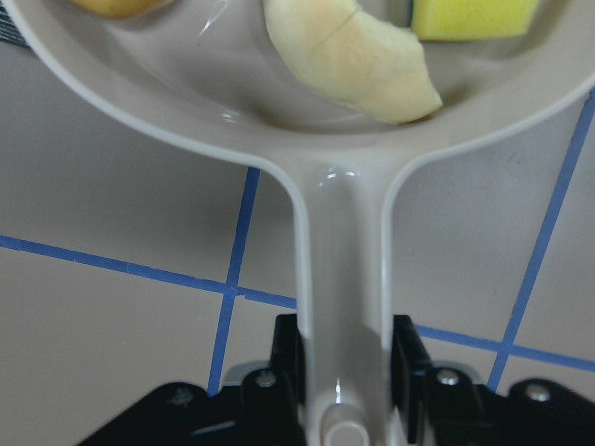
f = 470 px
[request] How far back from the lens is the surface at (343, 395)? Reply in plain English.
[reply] From the viewpoint of this photo, the surface at (343, 395) is 146 millimetres away.
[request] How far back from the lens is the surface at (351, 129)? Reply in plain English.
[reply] From the viewpoint of this photo, the surface at (351, 129) is 199 millimetres away.
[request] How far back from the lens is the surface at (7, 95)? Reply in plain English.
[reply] From the viewpoint of this photo, the surface at (7, 95) is 368 millimetres away.
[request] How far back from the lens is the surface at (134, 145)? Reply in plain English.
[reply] From the viewpoint of this photo, the surface at (134, 145) is 372 millimetres away.
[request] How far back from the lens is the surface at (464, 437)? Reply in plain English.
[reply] From the viewpoint of this photo, the surface at (464, 437) is 81 millimetres away.
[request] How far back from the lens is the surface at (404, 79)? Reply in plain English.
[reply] From the viewpoint of this photo, the surface at (404, 79) is 190 millimetres away.
